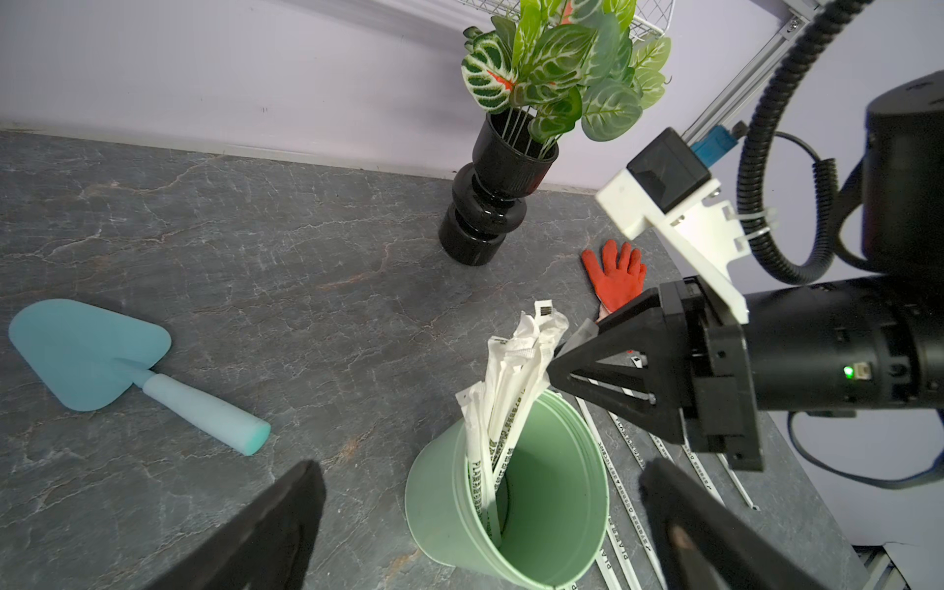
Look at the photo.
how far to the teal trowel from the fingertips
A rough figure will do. Roughly 36 centimeters.
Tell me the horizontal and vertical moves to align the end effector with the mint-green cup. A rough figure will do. The offset is 6 centimeters right and 16 centimeters down.
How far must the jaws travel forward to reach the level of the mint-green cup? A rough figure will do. 7 centimeters.
